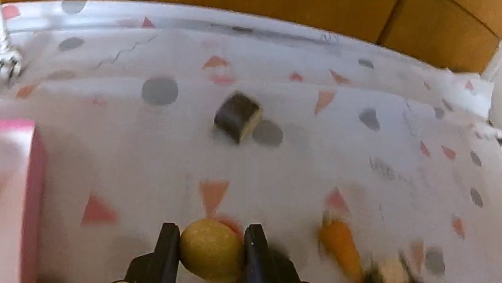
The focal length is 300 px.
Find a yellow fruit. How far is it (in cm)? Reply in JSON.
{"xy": [212, 253], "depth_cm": 10.5}
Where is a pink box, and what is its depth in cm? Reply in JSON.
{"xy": [31, 203], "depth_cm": 14.9}
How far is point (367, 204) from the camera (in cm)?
22.9
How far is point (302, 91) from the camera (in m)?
0.278
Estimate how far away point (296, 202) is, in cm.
21.9
